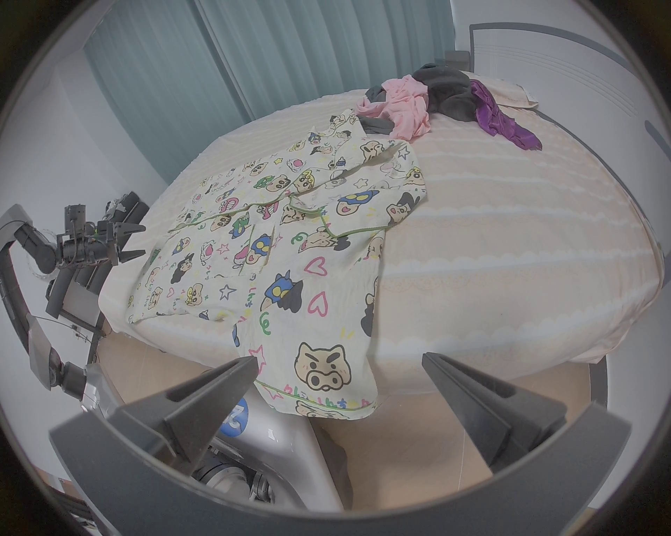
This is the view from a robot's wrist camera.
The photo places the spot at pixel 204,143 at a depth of 136 centimeters.
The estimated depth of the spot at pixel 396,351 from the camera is 14 centimeters.
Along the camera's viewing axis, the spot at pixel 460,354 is 12 centimeters out.
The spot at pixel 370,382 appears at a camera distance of 13 centimeters.
